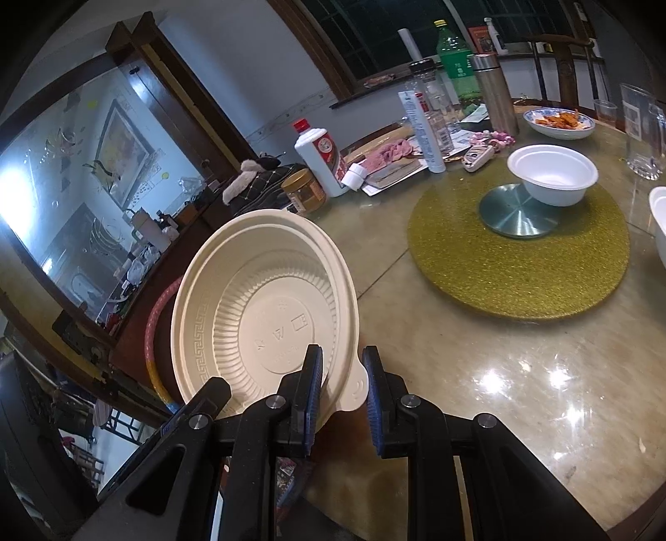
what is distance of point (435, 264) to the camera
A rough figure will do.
Maybe 29 cm.
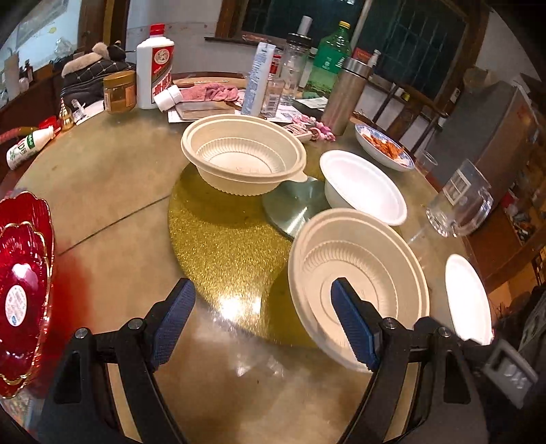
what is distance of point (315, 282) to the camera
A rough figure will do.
Maybe 19 cm.
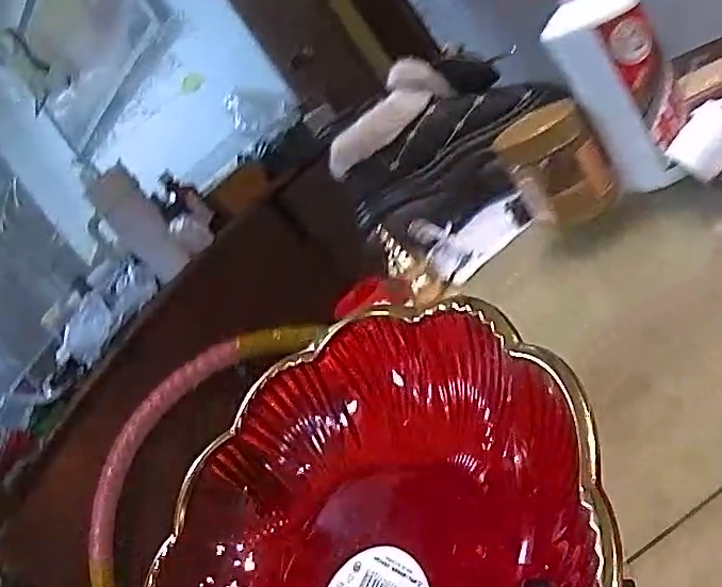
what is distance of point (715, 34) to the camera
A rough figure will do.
Maybe 141 cm.
